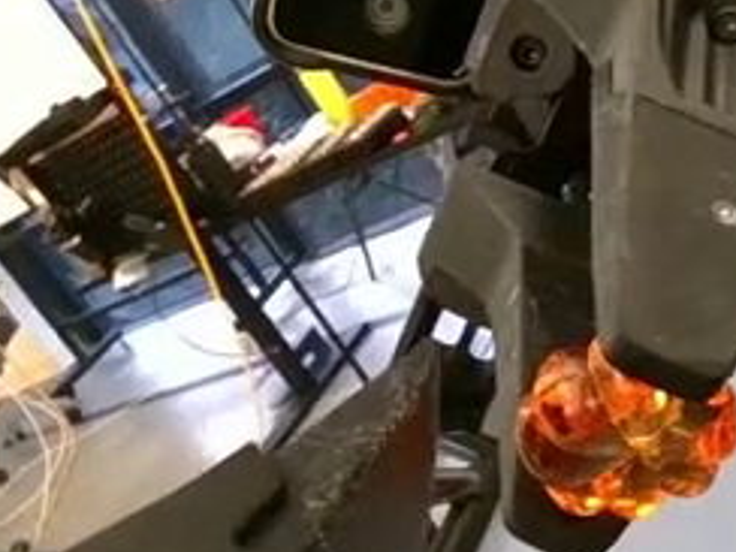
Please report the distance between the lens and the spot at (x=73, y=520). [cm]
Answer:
347.4cm from the camera.
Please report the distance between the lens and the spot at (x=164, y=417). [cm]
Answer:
373.3cm from the camera.
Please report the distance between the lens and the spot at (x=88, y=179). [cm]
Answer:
288.2cm from the camera.
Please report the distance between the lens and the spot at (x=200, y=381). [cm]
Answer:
377.5cm from the camera.
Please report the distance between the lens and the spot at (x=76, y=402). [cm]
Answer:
428.4cm from the camera.
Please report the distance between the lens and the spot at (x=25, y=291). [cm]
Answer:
417.1cm from the camera.
